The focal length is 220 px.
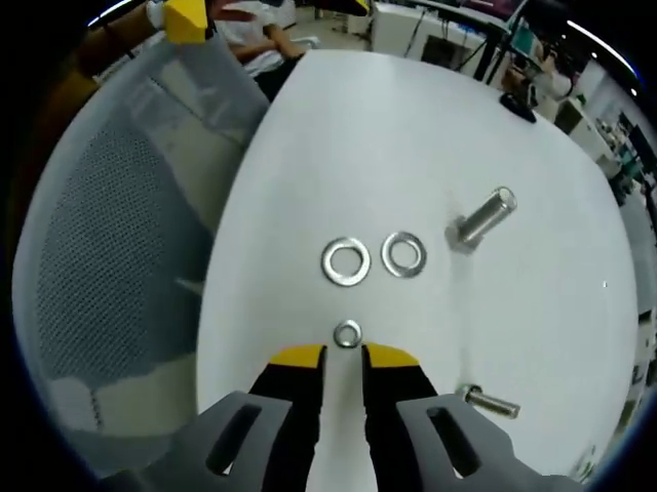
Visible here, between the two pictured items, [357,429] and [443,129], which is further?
[443,129]

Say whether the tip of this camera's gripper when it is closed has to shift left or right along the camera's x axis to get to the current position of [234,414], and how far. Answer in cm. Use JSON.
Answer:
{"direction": "left", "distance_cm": 3.5}

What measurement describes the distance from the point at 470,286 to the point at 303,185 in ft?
0.537

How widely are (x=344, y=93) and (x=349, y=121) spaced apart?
0.070 m

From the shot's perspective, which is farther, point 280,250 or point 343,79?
point 343,79

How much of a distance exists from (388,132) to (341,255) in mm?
150

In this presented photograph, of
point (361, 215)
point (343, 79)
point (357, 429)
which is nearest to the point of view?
point (357, 429)

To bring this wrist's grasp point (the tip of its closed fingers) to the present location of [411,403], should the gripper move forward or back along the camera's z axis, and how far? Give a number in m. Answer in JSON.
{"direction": "back", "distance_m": 0.070}

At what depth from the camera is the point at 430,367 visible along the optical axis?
0.422ft

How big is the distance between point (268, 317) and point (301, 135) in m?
0.178

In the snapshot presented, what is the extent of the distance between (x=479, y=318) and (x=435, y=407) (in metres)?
0.122

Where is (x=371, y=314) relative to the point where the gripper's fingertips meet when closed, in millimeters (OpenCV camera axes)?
(20, -18, 18)

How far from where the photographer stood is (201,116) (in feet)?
0.565

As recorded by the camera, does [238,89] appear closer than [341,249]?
No

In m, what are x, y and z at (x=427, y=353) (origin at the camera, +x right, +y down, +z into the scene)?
(0.065, 0.073, 0.133)

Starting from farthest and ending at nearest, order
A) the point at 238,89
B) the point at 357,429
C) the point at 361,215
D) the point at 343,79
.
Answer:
the point at 343,79, the point at 238,89, the point at 361,215, the point at 357,429

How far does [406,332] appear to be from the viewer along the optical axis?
0.138 meters

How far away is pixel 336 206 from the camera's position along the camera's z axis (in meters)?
0.172

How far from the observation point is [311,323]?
0.141 m

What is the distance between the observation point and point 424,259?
157 mm

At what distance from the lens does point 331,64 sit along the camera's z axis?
28.1 cm

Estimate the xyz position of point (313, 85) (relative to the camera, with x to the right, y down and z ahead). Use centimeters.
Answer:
(-3.3, -23.8, 24.7)

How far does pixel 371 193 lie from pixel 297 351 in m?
0.136

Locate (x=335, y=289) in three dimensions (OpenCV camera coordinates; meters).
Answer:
(-0.001, 0.027, 0.149)

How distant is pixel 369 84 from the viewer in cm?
25.0

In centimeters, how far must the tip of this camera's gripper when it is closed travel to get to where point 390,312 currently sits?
4.3

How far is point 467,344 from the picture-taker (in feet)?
0.437
